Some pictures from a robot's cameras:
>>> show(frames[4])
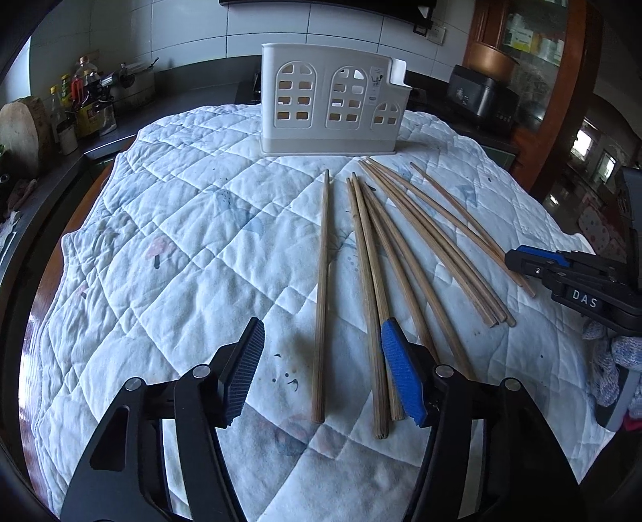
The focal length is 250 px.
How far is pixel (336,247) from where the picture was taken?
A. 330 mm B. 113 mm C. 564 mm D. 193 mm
D

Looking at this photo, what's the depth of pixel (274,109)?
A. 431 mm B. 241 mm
B

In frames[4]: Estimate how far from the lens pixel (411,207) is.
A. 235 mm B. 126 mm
A

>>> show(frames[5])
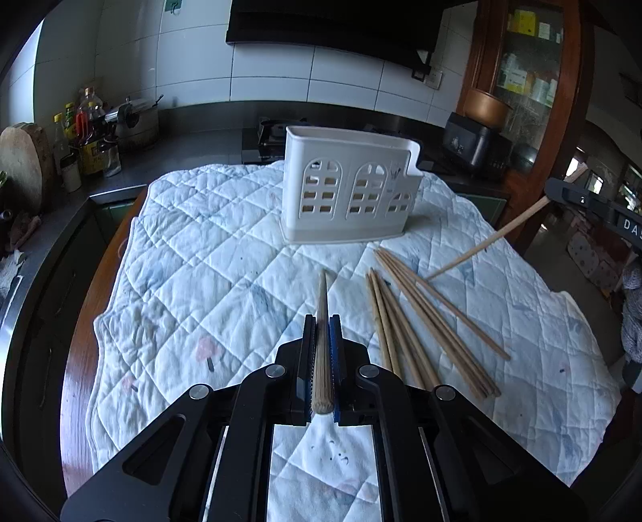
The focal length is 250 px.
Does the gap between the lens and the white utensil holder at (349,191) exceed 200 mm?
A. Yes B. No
A

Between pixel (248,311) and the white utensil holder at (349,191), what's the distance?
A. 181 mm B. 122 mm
A

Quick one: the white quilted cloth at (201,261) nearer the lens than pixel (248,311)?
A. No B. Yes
A

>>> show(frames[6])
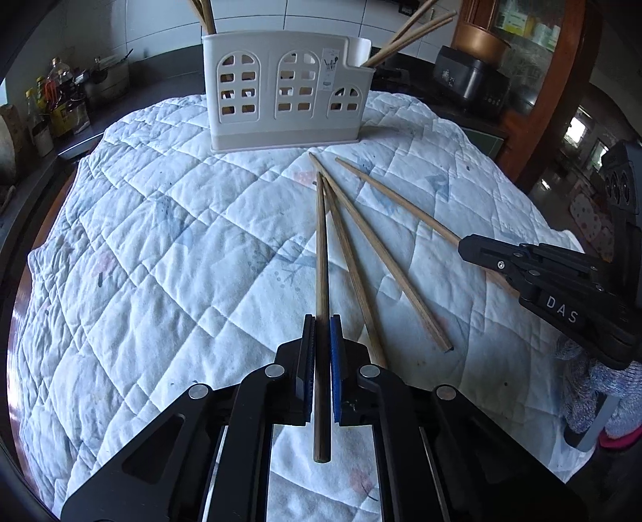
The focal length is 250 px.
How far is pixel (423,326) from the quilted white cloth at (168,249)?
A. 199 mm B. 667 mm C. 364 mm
A

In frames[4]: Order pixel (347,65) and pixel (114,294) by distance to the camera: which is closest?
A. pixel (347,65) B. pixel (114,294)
B

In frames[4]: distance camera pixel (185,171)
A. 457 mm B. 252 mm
B

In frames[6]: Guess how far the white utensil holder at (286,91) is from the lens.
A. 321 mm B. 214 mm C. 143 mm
B

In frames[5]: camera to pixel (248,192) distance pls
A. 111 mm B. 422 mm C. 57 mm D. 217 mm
B

